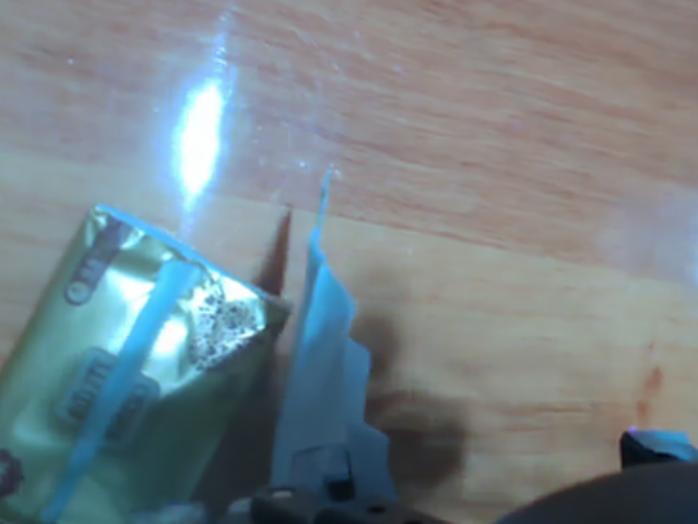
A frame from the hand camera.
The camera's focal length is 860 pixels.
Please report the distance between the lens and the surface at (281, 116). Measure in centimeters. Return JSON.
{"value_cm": 38.0}
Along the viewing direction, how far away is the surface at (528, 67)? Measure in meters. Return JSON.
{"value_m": 0.403}
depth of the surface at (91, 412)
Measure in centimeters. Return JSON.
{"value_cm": 30.6}
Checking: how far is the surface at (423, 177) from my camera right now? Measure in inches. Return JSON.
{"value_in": 15.5}
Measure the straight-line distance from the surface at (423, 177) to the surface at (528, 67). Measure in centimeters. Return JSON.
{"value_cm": 7.2}
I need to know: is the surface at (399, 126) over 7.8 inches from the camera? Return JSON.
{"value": true}
